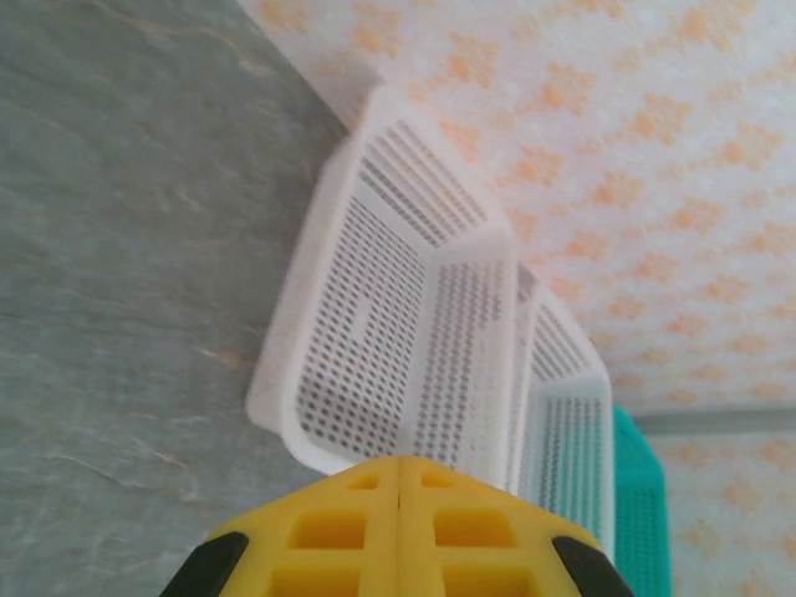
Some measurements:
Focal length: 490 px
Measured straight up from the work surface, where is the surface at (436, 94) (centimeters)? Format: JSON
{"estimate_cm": 10.9}
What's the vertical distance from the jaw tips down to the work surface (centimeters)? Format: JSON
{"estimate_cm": 28.0}
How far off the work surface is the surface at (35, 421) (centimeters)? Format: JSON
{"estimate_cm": 0.0}
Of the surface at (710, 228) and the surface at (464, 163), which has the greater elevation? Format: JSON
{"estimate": "surface at (710, 228)"}
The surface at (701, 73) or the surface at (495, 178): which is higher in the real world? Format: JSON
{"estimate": "surface at (701, 73)"}
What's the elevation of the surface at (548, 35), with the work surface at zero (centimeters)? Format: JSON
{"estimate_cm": 22.8}
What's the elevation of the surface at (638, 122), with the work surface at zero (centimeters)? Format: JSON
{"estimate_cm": 26.5}
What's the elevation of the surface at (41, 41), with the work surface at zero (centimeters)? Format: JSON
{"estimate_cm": 0.0}
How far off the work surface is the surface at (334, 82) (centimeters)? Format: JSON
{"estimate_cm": 2.3}
